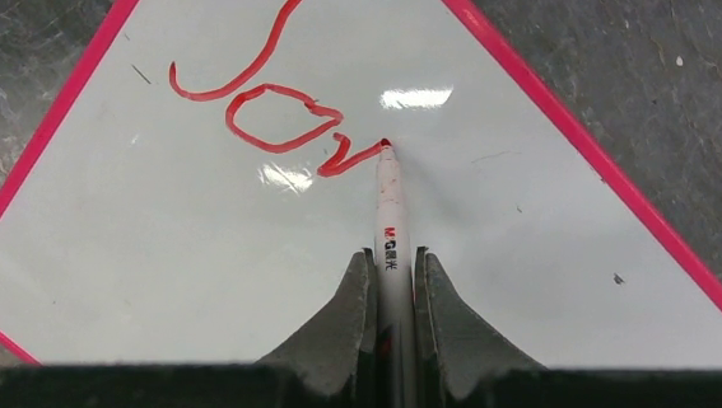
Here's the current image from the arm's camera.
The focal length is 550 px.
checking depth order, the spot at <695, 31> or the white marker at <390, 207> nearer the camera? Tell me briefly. That's the white marker at <390, 207>.
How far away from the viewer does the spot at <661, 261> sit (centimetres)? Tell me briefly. Approximately 17.8 cm.
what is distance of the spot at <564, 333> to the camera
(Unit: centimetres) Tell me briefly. About 19.9 cm from the camera.
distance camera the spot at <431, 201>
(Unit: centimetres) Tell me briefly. Roughly 19.3 cm from the viewpoint.
